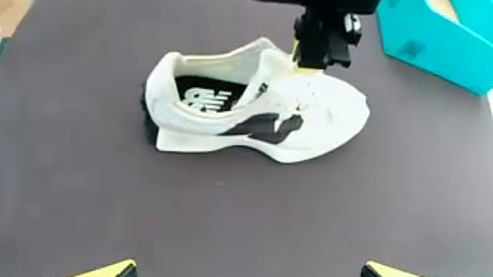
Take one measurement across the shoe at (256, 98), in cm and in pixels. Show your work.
True size ≈ 12.9 cm
Edges: (252, 148), (262, 39)
Size in the image = sqrt((262 - 252)^2 + (148 - 39)^2) = 109 px
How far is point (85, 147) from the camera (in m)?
0.350
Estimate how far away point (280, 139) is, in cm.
36.7
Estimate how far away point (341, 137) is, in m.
0.390
